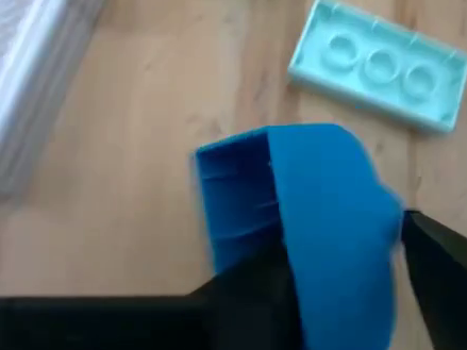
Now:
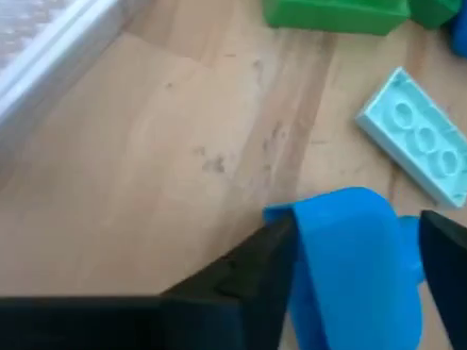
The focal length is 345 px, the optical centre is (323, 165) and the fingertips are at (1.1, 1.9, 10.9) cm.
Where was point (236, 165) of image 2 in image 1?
[232, 123]
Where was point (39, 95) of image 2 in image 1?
[30, 106]
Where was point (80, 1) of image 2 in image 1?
[34, 8]
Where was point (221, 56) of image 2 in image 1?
[190, 22]
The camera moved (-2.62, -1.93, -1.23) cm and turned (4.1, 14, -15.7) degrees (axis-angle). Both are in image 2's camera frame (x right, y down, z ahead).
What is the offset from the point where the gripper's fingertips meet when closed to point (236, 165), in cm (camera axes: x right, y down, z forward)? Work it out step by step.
Match in image 1: (232, 123)
Lens distortion: small
Without the rotation = (232, 123) rotated by (-4.1, -14, 15.7) degrees = (149, 108)
Shift in x = 149 - 236 = -87 px
Pixels from centre = 149 - 323 = -174 px
Depth = (focal length × move right - pixels from centre × move ahead) / shift = (345 × (-2.62) - (-174) × (-1.23)) / (-87) = (-903.9 - 214.02) / (-87) = -1117.92 / (-87) = 12.8 cm
Right of the camera = (x - centre x) × depth / focal length = (236 - 323) × 12.8 / 345 = -3.2 cm
Down from the camera = (y - centre y) × depth / focal length = (165 - 165) × 12.8 / 345 = 0.0 cm
Offset = (right, down, depth) - fingertips = (-3.2, 0.0, 12.8) - (1.1, 1.9, 10.9) = (-4.3, -1.9, 1.9) cm
Between the fingers? no
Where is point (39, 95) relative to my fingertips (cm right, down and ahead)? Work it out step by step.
Match in image 1: (30, 106)
Lens distortion: small
Without the rotation = (30, 106) rotated by (-4.1, -14, 15.7) degrees = (-112, 7)
Shift in x = -112 - 39 = -151 px
Pixels from centre = -112 - 323 = -435 px
Depth = (focal length × move right - pixels from centre × move ahead) / shift = (345 × (-2.62) - (-435) × (-1.23)) / (-151) = (-903.9 - 535.05) / (-151) = -1438.95 / (-151) = 9.5 cm
Right of the camera = (x - centre x) × depth / focal length = (39 - 323) × 9.5 / 345 = -7.8 cm
Down from the camera = (y - centre y) × depth / focal length = (95 - 165) × 9.5 / 345 = -1.9 cm
Offset = (right, down, depth) - fingertips = (-7.8, -1.9, 9.5) - (1.1, 1.9, 10.9) = (-8.9, -3.8, -1.4) cm
Between the fingers? no
